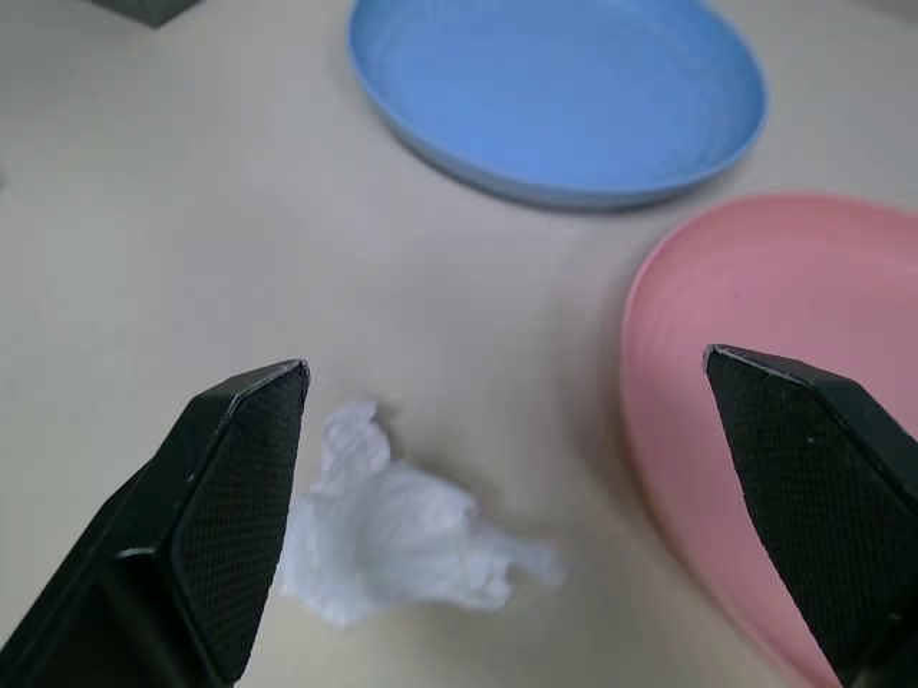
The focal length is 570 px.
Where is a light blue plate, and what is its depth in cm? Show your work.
Position in the image: (568, 103)
Edges: (375, 104), (765, 104)
Size in the image = 765 - 375 = 390 px
Real size ≈ 17.7 cm
Distance = focal length · real size / size in the image = 570 · 17.7 / 390 = 25.9 cm
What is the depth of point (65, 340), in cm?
18.0
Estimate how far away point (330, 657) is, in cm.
13.8
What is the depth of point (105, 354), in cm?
17.8
